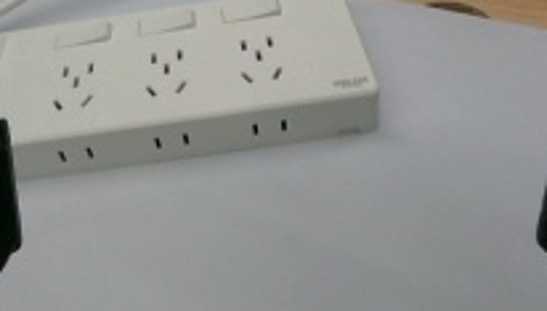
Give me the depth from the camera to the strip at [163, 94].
25 centimetres
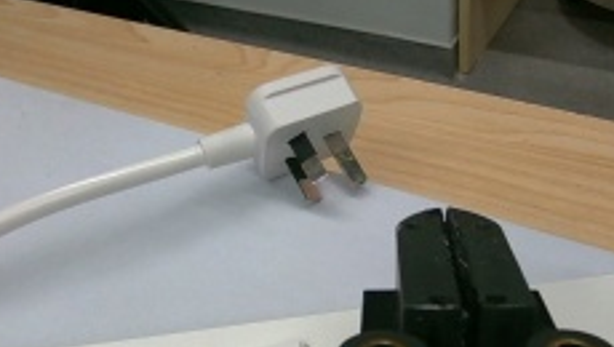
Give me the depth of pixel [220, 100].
30 centimetres
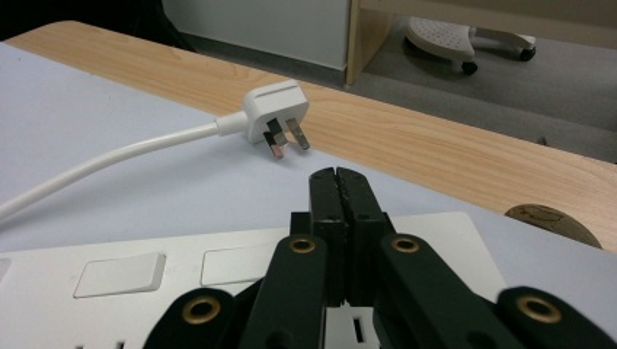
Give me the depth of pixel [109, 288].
11 centimetres
